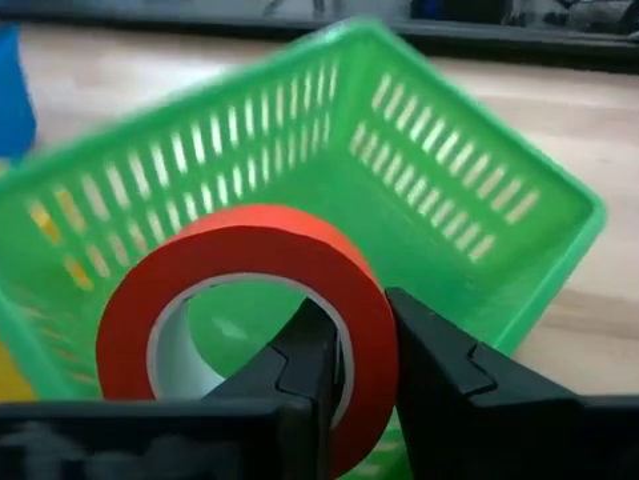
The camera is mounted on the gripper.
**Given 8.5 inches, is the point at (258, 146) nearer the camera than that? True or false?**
true

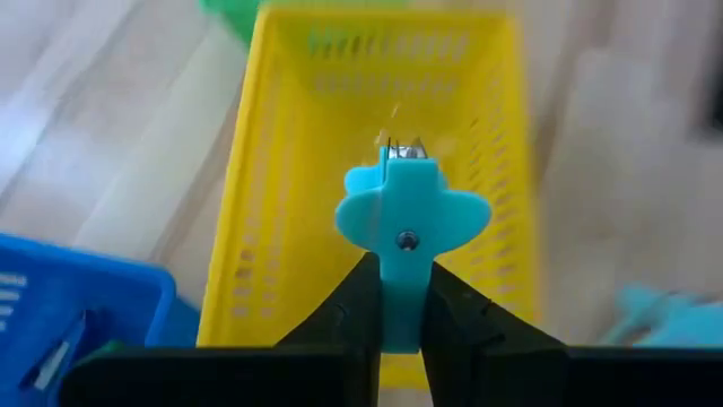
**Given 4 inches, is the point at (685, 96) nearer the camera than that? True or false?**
false

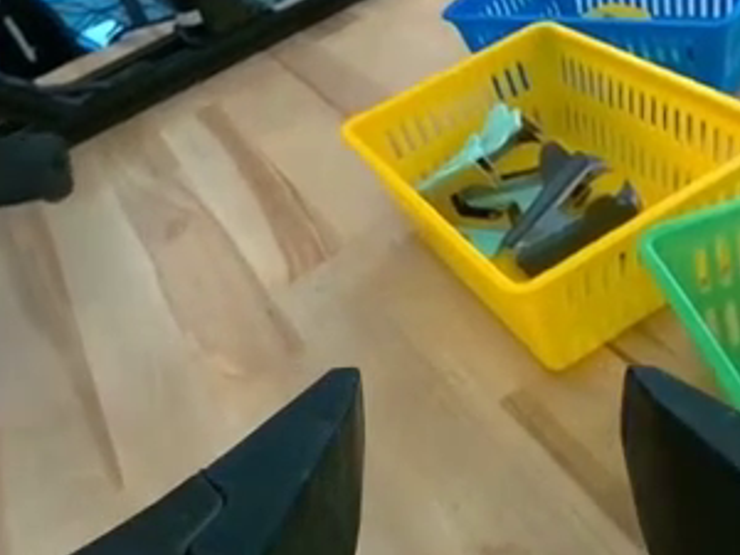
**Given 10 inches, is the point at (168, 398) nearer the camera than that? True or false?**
false

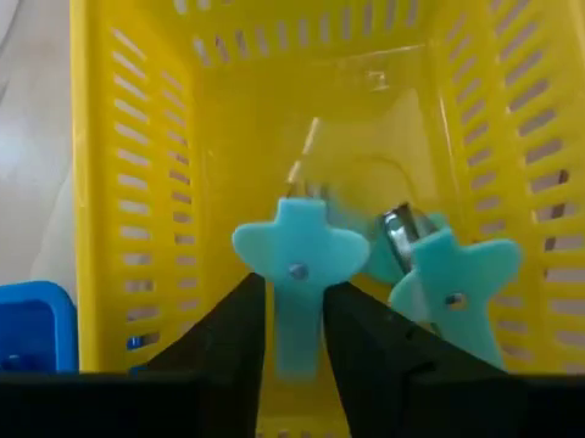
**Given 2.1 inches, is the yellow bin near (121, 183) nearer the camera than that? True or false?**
false

